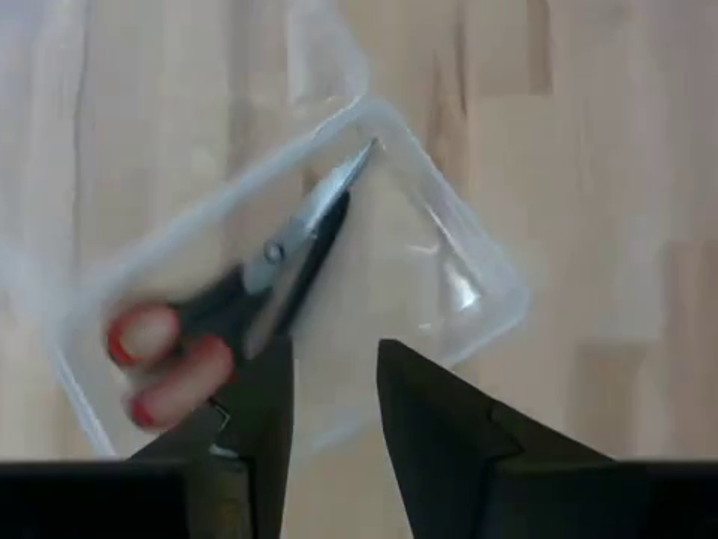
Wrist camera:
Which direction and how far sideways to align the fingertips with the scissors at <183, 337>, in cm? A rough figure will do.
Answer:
Left by 7 cm.
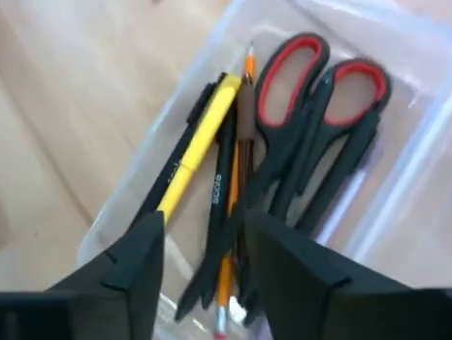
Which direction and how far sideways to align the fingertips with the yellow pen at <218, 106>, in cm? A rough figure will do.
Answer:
Right by 1 cm.
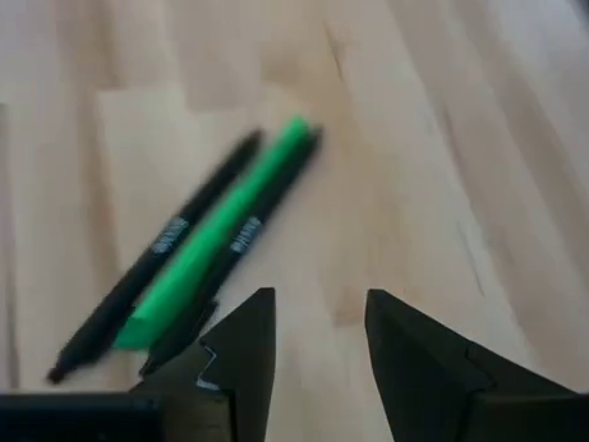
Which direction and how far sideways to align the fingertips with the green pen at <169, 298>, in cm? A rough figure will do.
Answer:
Left by 6 cm.
